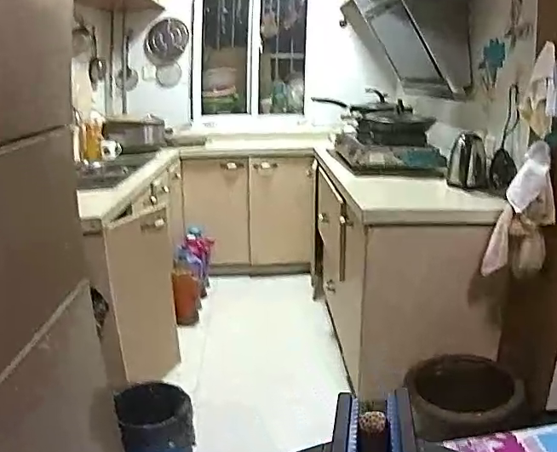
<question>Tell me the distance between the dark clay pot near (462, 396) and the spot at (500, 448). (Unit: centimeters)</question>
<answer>~109.0 centimeters</answer>
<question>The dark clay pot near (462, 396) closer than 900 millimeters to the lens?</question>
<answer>no</answer>
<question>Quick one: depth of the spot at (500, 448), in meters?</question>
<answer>~0.606 meters</answer>
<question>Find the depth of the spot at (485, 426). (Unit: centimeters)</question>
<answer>~131.0 centimeters</answer>
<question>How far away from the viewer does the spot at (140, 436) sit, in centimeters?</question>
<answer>~139.5 centimeters</answer>
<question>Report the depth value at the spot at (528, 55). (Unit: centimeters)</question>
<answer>~152.3 centimeters</answer>
